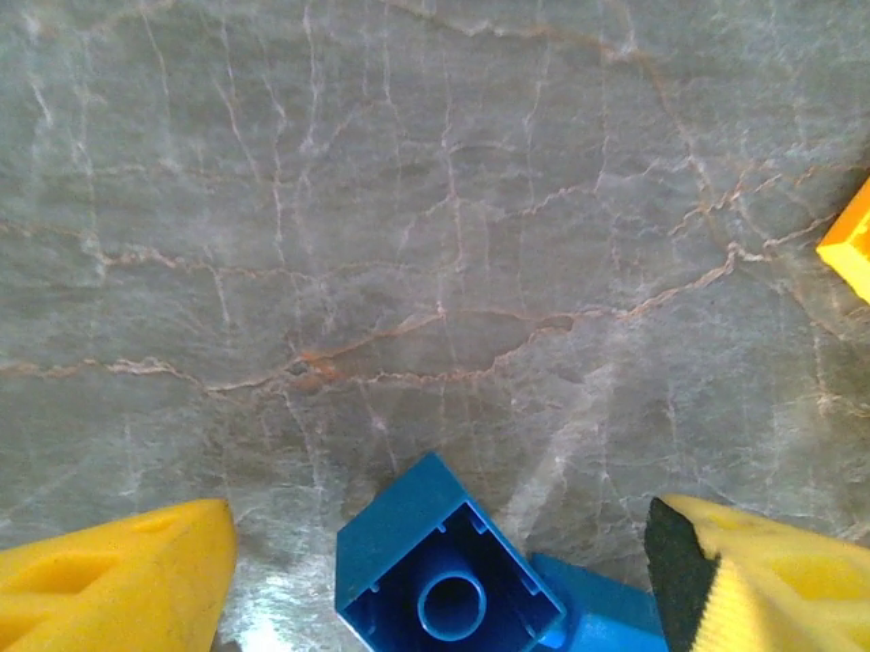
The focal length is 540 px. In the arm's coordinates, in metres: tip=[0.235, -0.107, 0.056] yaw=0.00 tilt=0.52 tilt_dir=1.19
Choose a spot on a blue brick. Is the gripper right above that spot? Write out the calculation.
Blue brick: pixel (442, 571)
Spot straight below the gripper: (418, 497)
Offset right in the picture: about 0.003 m
Offset up in the picture: about -0.011 m
Picture right, in the arm's axes = (cos(yaw), sin(yaw)) = (cos(0.00), sin(0.00)) = (1.000, 0.000)
Picture up, in the arm's axes = (-sin(yaw), cos(yaw)) = (0.000, 1.000)
Move = offset right * picture right + offset up * picture up = 0.003 * (1.000, 0.000) + (-0.011) * (0.000, 1.000) = (0.003, -0.011) m
New position = tip + move = (0.235, -0.107) + (0.003, -0.011) = (0.238, -0.118) m
Distance to move = sqrt(0.003^2 + (-0.011)^2) = 0.011 m
Lined up (within 0.02 m)? 0.011 < 0.02, so yes
